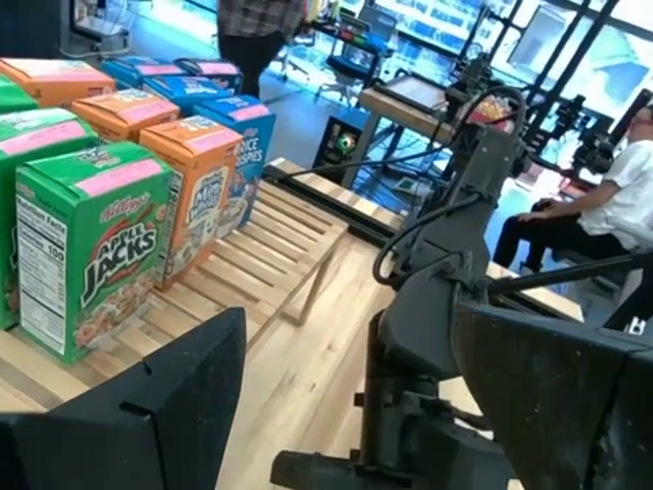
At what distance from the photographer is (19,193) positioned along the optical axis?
0.212 metres

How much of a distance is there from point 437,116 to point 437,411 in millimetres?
1704

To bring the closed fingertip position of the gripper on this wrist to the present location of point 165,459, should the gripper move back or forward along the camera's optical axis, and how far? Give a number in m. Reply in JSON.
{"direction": "back", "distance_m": 0.050}

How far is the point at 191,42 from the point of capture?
3622mm

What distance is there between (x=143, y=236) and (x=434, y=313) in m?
0.187

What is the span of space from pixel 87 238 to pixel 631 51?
3.939m

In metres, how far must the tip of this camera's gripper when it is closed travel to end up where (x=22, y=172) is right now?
0.190

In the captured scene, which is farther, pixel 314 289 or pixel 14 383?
pixel 314 289

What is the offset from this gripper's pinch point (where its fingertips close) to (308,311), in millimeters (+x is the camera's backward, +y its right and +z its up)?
(-504, -32, -72)

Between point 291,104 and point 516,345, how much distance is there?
3687mm

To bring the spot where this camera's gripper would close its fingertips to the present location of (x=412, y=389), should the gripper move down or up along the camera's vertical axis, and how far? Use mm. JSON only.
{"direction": "down", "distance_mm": 83}

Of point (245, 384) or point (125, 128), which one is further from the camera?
point (245, 384)

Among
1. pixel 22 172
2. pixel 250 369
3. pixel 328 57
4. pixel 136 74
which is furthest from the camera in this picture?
pixel 328 57

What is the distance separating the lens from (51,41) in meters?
2.404

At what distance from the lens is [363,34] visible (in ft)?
11.667

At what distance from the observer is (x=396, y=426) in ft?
1.006

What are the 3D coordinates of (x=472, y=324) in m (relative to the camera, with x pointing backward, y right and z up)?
(-0.095, 0.031, -0.017)

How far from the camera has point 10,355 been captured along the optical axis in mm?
251

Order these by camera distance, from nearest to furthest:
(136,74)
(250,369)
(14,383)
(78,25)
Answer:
1. (14,383)
2. (136,74)
3. (250,369)
4. (78,25)

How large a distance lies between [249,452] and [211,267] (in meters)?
0.206

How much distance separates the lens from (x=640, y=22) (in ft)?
10.633

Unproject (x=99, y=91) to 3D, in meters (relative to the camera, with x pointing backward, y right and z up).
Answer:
(-0.339, -0.179, 0.121)

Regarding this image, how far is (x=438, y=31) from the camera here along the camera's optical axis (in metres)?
3.384

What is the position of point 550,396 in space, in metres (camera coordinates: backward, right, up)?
(-0.071, 0.036, -0.024)

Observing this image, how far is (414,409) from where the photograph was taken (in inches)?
12.18

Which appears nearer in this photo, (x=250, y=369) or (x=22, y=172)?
(x=22, y=172)

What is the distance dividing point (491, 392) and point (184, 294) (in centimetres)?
30.0
